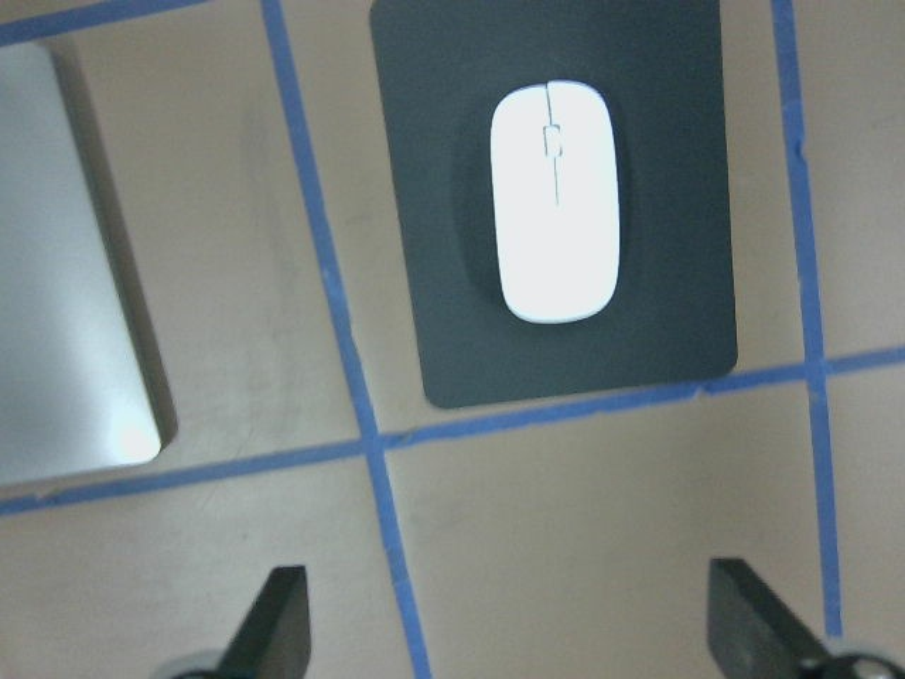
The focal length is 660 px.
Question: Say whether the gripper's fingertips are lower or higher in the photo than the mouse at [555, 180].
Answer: lower

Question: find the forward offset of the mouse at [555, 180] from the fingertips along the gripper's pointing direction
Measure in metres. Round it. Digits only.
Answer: 0.16

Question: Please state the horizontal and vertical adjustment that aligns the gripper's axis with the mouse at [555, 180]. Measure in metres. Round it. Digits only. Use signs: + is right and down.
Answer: 0.03, -0.11

